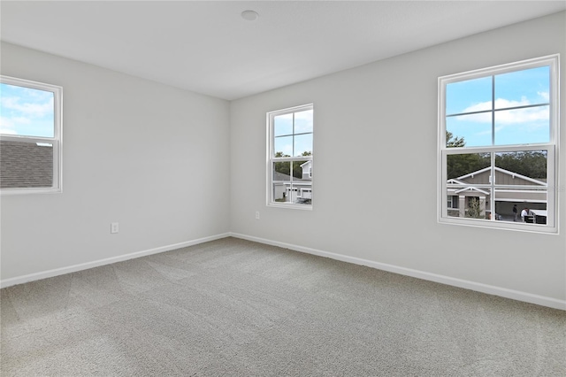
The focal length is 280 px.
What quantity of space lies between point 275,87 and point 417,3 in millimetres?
2428

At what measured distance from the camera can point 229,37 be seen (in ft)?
9.21

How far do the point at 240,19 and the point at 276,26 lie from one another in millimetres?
329

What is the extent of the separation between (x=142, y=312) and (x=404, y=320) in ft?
6.99

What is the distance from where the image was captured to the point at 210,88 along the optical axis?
4.40 m

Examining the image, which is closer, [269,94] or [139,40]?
[139,40]

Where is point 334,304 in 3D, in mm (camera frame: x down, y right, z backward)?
(1034, 460, -2523)

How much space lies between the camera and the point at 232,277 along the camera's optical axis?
3189 millimetres

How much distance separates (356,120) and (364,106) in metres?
0.19

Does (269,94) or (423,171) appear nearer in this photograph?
(423,171)

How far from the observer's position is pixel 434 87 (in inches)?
119

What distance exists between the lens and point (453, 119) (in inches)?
117

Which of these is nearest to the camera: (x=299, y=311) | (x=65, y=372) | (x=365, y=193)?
(x=65, y=372)

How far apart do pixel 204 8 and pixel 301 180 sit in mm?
2600

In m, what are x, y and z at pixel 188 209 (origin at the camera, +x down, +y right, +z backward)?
(0.33, -1.52, -4.57)

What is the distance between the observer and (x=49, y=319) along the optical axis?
88.7 inches

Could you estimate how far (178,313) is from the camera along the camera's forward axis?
2.36 metres

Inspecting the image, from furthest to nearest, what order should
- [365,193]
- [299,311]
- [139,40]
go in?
[365,193], [139,40], [299,311]

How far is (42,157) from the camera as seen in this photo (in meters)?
3.14

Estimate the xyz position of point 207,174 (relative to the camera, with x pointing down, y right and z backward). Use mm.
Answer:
(-234, -1290, -4844)

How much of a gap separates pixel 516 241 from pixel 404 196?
1.05 meters

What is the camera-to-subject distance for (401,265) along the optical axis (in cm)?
328

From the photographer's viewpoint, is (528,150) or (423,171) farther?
(423,171)
